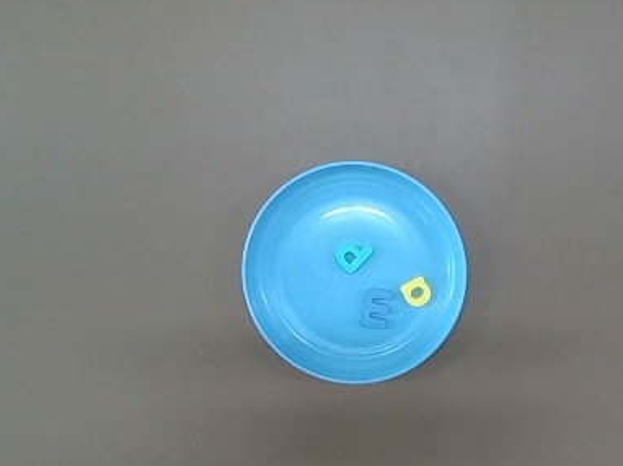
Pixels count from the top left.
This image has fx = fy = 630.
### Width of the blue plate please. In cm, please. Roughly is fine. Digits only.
20

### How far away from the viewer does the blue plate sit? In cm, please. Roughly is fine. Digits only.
58

